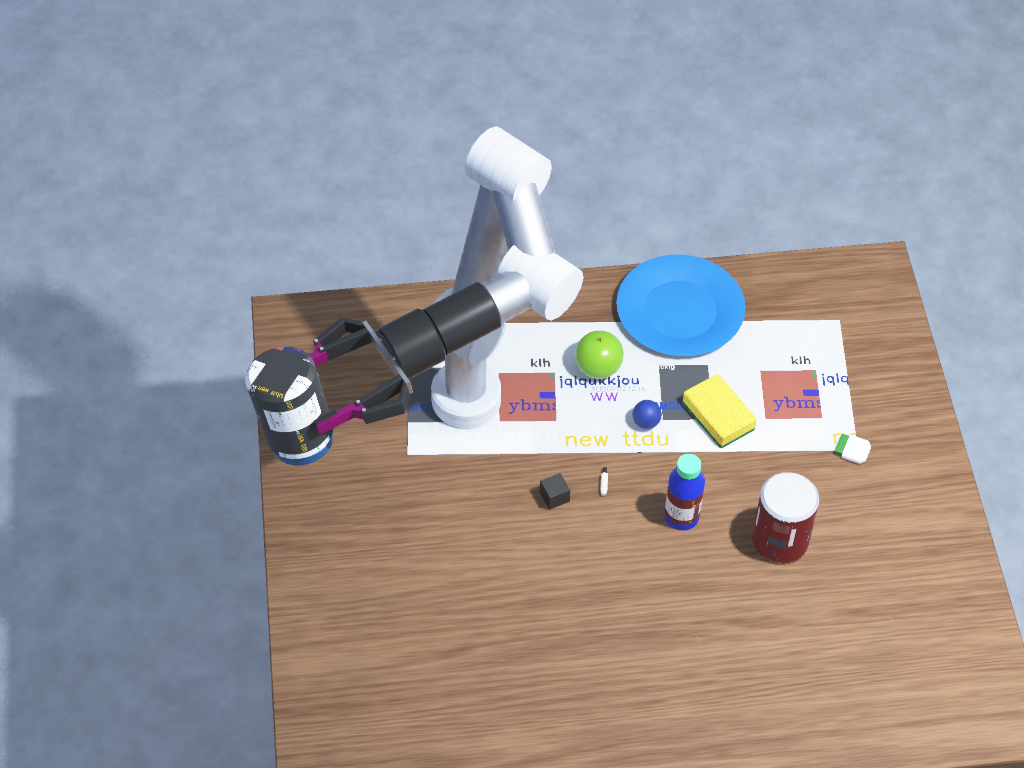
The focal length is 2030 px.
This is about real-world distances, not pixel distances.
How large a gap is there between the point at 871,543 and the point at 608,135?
144.1 centimetres

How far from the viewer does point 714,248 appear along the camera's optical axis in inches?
146.21

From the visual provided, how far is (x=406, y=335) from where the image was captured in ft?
7.817

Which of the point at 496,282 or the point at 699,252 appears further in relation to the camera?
the point at 699,252

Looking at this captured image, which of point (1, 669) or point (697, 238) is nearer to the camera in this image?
point (1, 669)

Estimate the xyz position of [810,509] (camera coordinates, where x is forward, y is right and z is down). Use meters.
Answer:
(2.537, 0.374, 0.157)

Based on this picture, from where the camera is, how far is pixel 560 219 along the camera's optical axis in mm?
3751

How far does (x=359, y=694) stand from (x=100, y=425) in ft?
3.748

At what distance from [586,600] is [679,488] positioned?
18.6 centimetres

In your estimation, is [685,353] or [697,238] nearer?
[685,353]

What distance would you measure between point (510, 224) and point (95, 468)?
49.29 inches

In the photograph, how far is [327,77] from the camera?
155.76 inches

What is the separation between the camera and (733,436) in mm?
2712

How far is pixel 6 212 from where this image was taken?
3.749 meters

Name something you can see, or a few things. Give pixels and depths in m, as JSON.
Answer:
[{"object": "plate", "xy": [681, 305], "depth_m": 2.856}, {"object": "plug", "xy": [853, 448], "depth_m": 2.709}]

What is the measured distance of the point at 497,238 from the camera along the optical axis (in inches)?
98.54

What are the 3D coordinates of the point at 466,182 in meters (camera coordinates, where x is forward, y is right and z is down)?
(3.802, -0.085, -0.378)

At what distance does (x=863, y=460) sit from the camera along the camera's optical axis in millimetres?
2701
